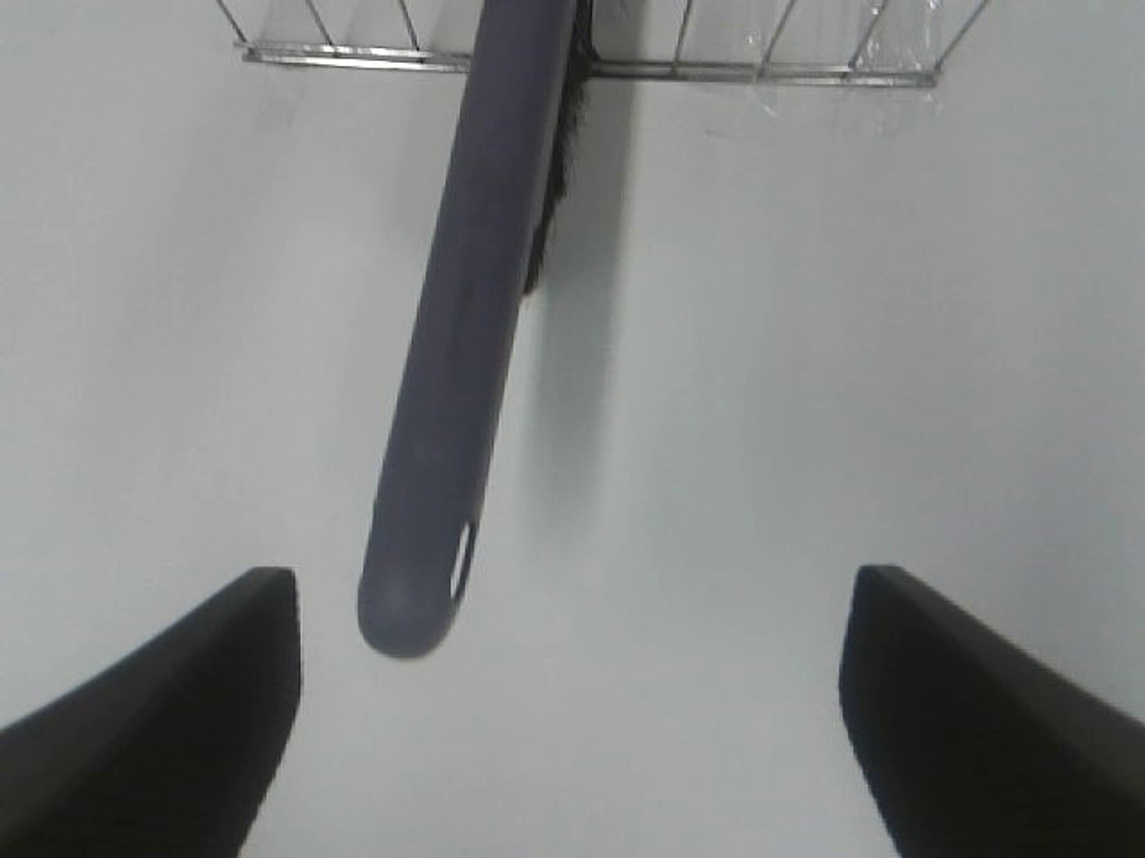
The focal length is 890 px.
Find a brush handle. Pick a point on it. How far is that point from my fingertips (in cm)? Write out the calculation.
Where the fingertips would meet: at (574, 630), depth: about 12.0 cm
Brush handle: at (435, 469), depth: about 23.7 cm
Forward = object depth - fingertip depth = 23.7 - 12.0 = 11.7 cm
Right of the fingertips: about -3.7 cm
Down from the fingertips: about -1.2 cm
Straight-line distance = sqrt(forward^2 + right^2 + down^2) = sqrt(11.7^2 + (-3.7)^2 + (-1.2)^2) = 12.3 cm
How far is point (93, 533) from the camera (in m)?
0.368
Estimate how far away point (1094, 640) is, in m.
0.367
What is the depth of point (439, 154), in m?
0.386
